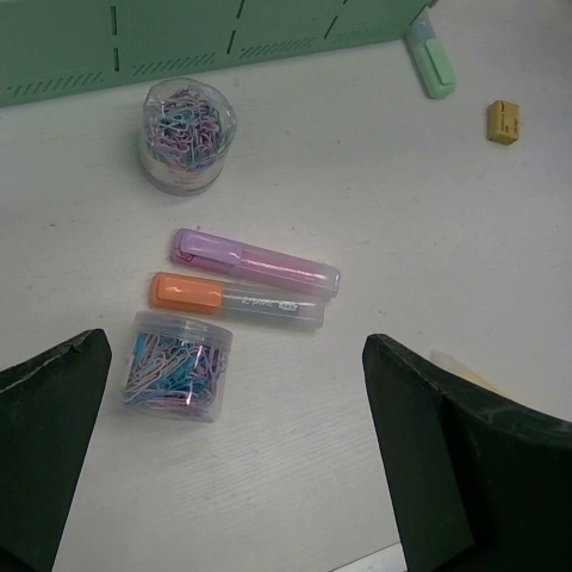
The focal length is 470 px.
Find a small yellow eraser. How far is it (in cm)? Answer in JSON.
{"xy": [504, 119], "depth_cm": 39.1}
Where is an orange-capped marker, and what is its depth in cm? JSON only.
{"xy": [237, 302], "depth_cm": 30.8}
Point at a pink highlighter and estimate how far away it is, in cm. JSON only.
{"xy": [256, 263], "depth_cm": 31.6}
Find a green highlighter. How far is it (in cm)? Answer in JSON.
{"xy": [433, 66], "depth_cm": 38.0}
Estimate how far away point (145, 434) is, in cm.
29.4
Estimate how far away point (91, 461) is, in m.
0.28
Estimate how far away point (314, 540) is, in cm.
30.7
